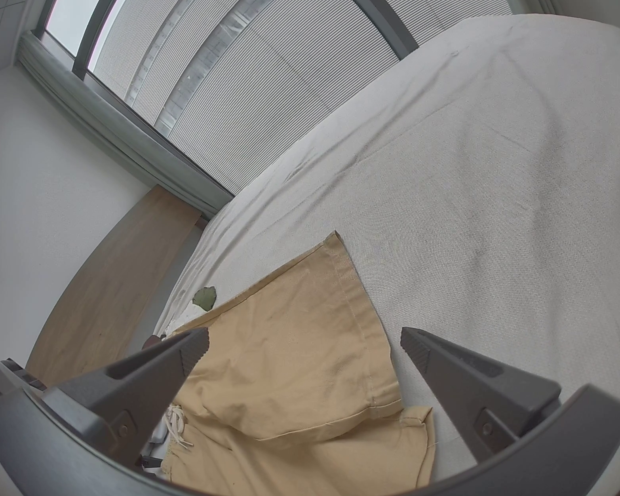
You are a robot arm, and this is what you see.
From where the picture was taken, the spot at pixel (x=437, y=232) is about 0.19 m away.
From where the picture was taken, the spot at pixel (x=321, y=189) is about 0.43 m away.
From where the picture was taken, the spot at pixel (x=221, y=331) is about 0.36 m away.
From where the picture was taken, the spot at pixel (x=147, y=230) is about 1.00 m away.
